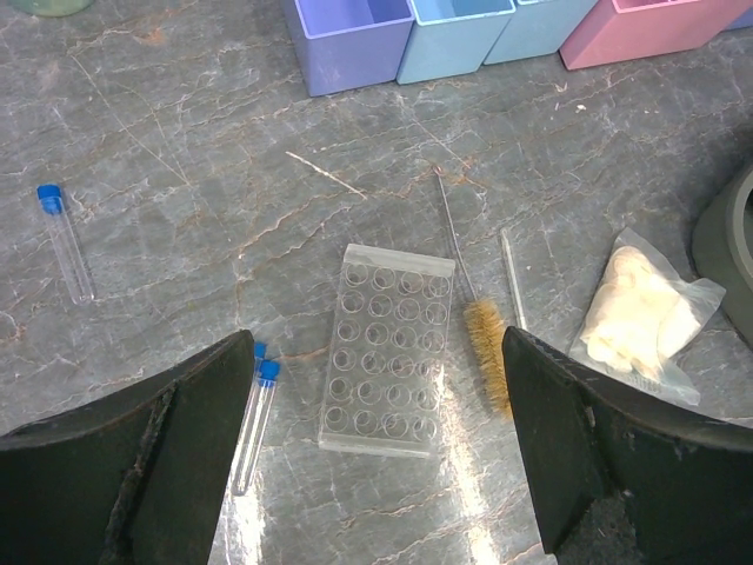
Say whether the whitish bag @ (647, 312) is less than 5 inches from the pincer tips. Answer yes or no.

No.

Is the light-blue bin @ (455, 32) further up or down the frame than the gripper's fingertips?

Up.

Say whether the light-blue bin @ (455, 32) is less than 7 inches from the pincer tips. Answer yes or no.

No.

